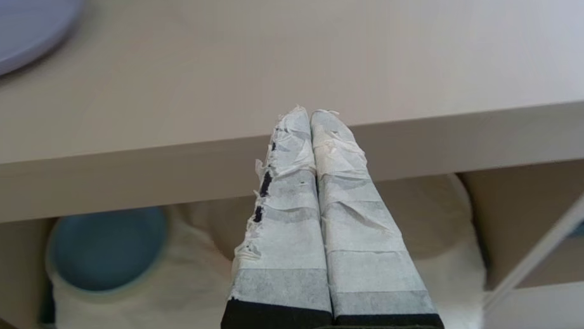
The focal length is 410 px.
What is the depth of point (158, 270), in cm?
70.0
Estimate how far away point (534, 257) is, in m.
0.625
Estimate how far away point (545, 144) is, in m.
0.391
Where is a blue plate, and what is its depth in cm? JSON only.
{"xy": [106, 246], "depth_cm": 72.2}
